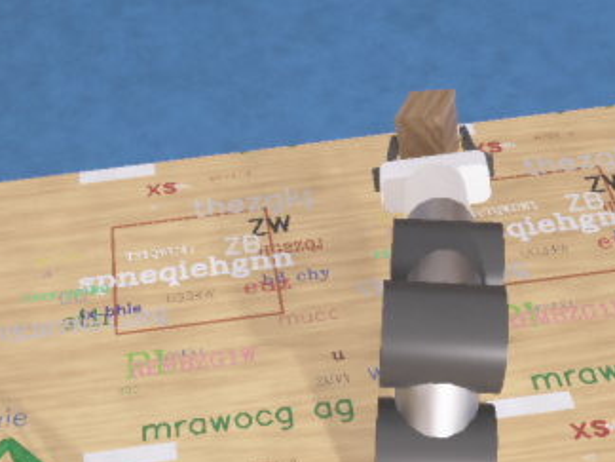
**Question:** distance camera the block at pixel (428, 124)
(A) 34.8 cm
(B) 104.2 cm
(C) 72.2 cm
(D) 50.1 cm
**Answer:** (B)

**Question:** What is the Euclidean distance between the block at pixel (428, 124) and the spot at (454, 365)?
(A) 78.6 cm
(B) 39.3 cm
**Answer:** (B)

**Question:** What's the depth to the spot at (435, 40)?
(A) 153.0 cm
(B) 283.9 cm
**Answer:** (B)

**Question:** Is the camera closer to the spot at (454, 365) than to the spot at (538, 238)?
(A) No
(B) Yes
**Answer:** (B)

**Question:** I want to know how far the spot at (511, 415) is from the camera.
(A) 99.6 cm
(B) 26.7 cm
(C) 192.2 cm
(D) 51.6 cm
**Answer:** (A)

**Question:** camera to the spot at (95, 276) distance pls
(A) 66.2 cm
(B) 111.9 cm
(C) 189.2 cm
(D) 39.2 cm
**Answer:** (B)

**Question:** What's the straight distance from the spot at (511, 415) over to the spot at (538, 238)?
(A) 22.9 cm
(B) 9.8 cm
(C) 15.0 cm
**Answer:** (A)

